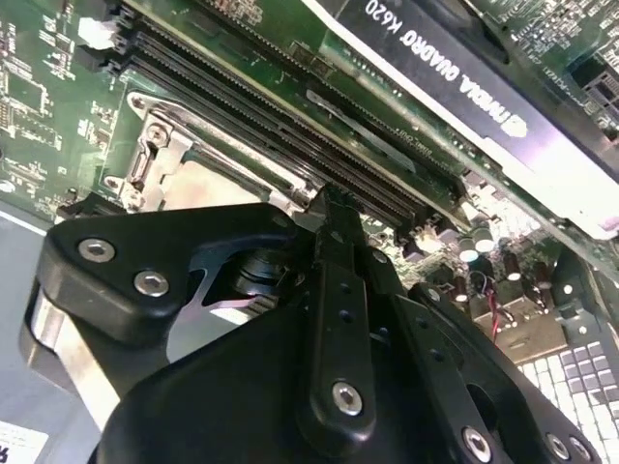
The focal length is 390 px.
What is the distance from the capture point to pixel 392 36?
61mm

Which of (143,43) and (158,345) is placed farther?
(143,43)

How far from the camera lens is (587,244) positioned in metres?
0.083

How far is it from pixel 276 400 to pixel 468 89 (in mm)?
62

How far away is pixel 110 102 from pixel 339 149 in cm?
9.9

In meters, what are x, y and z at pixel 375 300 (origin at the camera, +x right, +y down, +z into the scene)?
(0.018, 0.019, 0.103)

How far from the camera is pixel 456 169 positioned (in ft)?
0.513

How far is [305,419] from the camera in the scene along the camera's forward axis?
6.0 centimetres

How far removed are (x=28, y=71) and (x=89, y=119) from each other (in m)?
0.028

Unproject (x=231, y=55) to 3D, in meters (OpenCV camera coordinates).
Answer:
(-0.022, -0.051, 0.111)

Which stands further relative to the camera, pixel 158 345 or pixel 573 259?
pixel 573 259

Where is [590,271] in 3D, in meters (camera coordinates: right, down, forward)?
(0.119, 0.017, 0.159)

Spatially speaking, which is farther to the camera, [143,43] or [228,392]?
[143,43]

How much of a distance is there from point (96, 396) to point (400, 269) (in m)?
0.165

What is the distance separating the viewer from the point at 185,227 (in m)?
0.089

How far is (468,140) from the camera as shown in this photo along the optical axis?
0.074 meters

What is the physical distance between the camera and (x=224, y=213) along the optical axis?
10.1 cm

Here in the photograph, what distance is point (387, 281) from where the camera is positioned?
0.111m

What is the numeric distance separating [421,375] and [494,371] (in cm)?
3.0

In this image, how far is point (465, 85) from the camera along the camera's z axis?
0.211 feet

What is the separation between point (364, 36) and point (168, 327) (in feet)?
0.201

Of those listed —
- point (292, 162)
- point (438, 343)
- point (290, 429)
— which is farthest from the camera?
point (292, 162)

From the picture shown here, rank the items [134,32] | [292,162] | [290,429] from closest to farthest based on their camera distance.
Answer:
[290,429] < [134,32] < [292,162]
